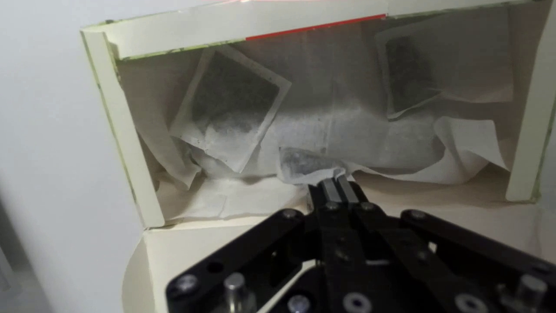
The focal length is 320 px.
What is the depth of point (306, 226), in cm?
12.4
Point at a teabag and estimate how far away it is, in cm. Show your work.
Pixel: (236, 91)
Endpoints: (200, 149), (252, 61)
Apparent size = √((252 − 200)² + (149 − 61)²) = 102 px
True size ≈ 7.3 cm
Depth = focal length × true size ÷ apparent size = 320 × 7.3 ÷ 102 = 22.9 cm
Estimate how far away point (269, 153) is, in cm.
23.3
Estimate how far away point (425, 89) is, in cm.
21.1
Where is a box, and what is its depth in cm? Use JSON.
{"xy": [140, 39], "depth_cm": 16.4}
